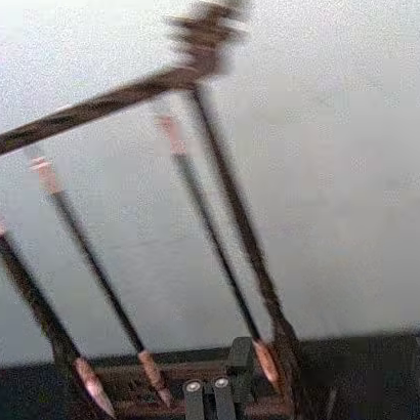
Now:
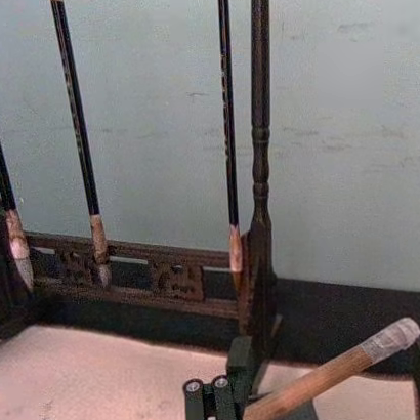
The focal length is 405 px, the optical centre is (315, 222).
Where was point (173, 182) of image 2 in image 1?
[212, 274]
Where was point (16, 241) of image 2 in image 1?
[90, 381]
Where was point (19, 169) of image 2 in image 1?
[87, 290]
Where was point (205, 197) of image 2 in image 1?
[243, 280]
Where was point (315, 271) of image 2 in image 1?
[364, 324]
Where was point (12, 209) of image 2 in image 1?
[79, 357]
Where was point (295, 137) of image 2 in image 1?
[307, 209]
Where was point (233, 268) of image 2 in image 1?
[269, 378]
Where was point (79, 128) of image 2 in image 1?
[105, 287]
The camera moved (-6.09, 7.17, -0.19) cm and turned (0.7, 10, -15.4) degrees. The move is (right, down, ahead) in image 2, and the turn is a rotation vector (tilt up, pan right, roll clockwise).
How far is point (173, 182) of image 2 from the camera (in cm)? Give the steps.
Same point in image 1: (212, 274)
Lens distortion: small
Corrected for the turn = (212, 274) rotated by (-0.7, -10, 15.4) degrees = (121, 241)
Disparity in y = 241 − 182 = 59 px
Pixels from centre = 241 − 222 = 19 px
Depth = (focal length × move down − pixels from centre × move ahead) / disparity = (405 × 7.17 − 19 × (-0.19)) / 59 = (2903.85 − (-3.61)) / 59 = 2907.46 / 59 = 49.3 cm
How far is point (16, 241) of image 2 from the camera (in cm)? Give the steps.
Same point in image 1: (90, 381)
Lens distortion: small
Corrected for the turn = (90, 381) rotated by (-0.7, -10, 15.4) degrees = (-56, 324)
Disparity in y = 324 − 241 = 83 px
Pixels from centre = 324 − 222 = 102 px
Depth = (focal length × move down − pixels from centre × move ahead) / disparity = (405 × 7.17 − 102 × (-0.19)) / 83 = (2903.85 − (-19.38)) / 83 = 2923.23 / 83 = 35.2 cm
